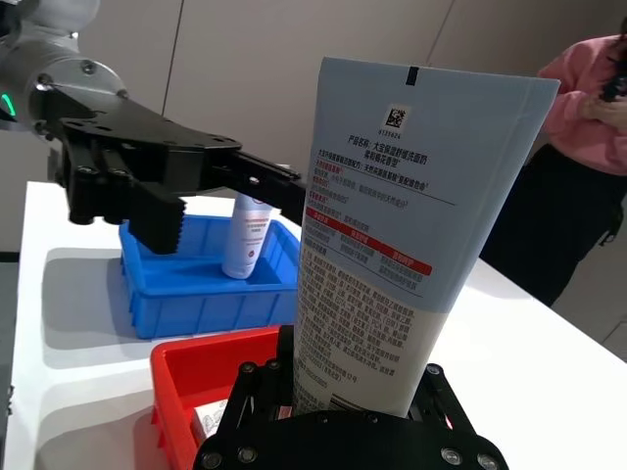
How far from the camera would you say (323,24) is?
1421 mm

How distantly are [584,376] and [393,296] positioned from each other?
748 mm

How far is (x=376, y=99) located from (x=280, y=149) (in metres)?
1.561

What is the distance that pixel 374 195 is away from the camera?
0.098 meters

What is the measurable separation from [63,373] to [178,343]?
118 millimetres

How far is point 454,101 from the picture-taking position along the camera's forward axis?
8.0cm

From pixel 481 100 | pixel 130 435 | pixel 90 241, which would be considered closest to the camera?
pixel 481 100

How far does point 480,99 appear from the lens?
0.077m

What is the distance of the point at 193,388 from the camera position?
14.68 inches

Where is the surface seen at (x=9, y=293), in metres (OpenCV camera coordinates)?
(-0.962, 0.178, 1.197)

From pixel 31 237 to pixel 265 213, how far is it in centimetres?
31.3

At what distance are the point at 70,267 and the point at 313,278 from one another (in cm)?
47.6

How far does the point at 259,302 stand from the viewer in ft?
1.550

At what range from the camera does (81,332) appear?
40.5cm

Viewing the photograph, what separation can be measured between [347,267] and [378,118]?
1.62 inches

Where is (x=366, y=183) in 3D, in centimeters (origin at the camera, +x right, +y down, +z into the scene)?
(1.3, -1.4, 9.8)

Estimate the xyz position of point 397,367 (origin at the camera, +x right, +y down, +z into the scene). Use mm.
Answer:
(24, 38, 112)

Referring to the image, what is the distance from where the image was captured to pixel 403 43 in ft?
5.233

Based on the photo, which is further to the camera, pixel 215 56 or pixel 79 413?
pixel 215 56

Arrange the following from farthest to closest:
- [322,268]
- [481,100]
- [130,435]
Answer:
[130,435] → [322,268] → [481,100]

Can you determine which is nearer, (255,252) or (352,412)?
(352,412)

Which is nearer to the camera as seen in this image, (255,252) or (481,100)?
(481,100)

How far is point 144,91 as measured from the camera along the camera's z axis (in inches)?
50.90
